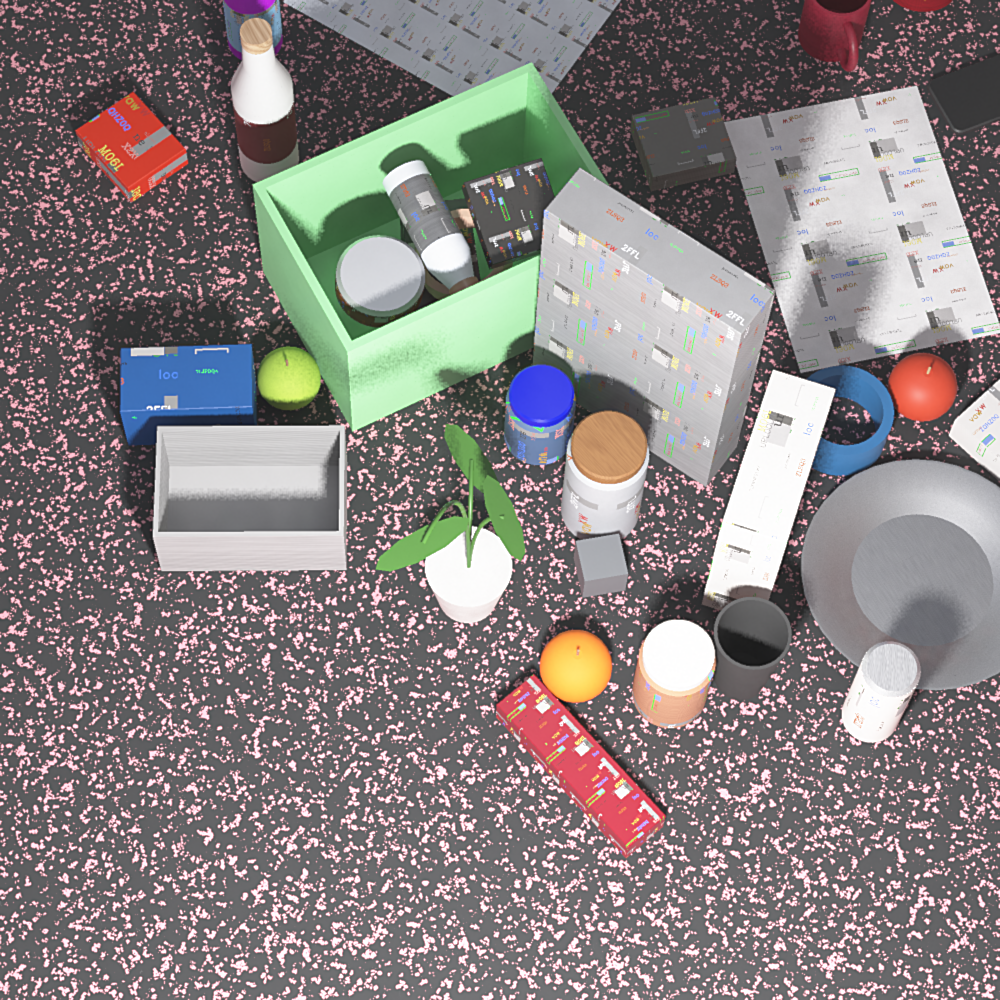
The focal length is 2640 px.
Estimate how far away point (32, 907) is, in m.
2.385
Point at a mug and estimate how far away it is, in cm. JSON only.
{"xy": [833, 30], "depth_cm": 271.8}
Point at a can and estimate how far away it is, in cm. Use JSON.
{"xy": [379, 280], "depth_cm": 250.4}
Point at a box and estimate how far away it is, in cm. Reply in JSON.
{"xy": [580, 766], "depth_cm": 241.3}
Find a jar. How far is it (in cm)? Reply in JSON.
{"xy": [604, 475], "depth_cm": 240.4}
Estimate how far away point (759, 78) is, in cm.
276.0
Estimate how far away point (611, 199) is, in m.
2.325
